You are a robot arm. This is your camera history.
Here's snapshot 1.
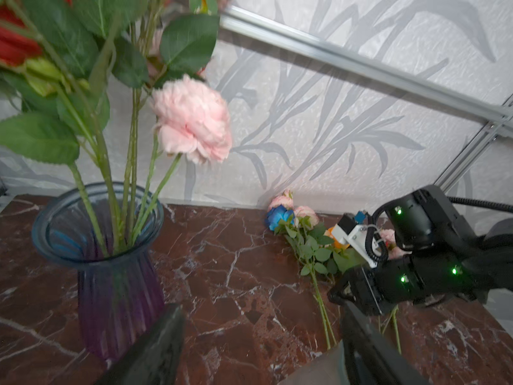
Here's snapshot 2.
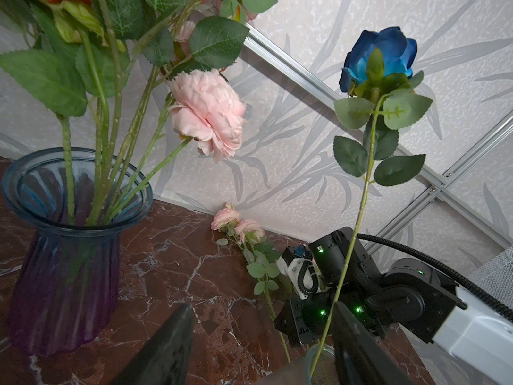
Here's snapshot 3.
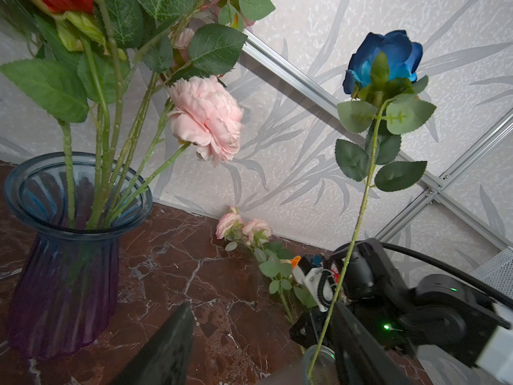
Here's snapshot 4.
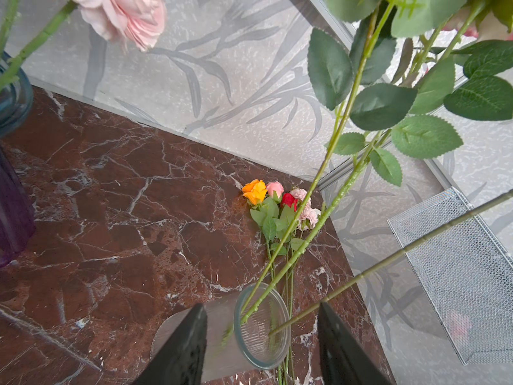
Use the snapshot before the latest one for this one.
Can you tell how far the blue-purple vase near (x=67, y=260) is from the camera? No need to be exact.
20 cm.
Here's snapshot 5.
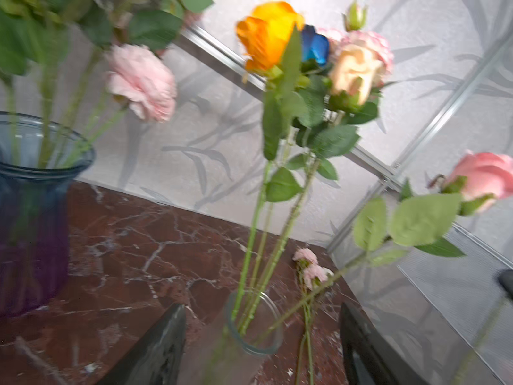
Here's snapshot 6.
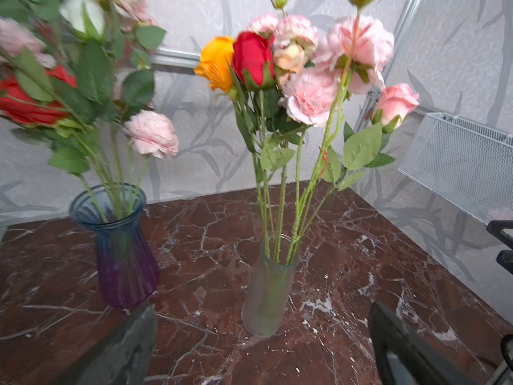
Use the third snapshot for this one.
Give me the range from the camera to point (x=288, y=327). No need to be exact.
47 cm.
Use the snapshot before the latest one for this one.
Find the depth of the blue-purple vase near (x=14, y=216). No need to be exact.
23 cm.
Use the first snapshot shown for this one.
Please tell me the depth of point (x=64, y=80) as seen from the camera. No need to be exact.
15 cm.
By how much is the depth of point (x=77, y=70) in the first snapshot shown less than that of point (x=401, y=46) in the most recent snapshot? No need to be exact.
61 cm.
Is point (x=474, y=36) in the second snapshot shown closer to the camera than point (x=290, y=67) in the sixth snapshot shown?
No.
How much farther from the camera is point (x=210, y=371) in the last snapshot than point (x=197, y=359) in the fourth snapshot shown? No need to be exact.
30 cm.
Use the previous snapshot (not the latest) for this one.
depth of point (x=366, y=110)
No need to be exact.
22 cm.
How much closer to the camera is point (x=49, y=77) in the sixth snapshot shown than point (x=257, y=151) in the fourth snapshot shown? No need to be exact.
45 cm.
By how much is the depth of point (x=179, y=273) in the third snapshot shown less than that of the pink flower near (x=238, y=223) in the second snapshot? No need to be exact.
16 cm.
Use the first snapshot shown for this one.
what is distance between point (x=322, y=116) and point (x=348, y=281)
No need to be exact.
35 cm.
